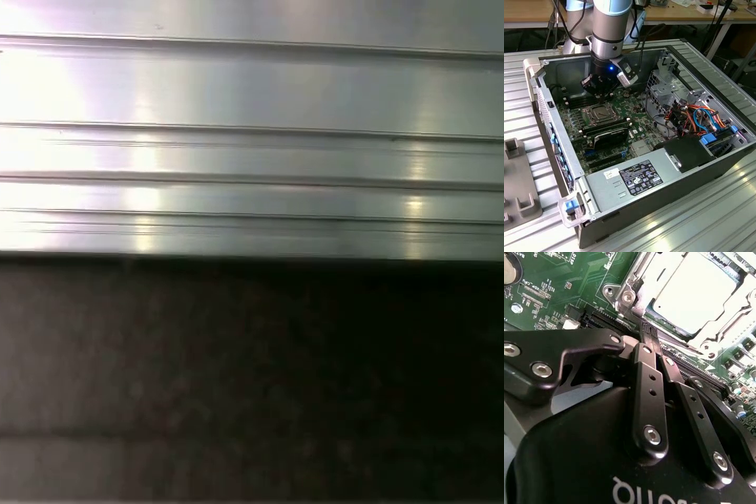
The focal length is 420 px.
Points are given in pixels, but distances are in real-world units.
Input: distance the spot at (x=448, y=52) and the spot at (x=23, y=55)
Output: 19 centimetres
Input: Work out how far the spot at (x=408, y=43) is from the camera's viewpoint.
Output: 19 centimetres
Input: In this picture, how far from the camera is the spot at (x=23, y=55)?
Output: 19 centimetres
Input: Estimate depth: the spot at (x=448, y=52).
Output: 18 centimetres
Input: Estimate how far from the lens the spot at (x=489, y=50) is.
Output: 18 centimetres
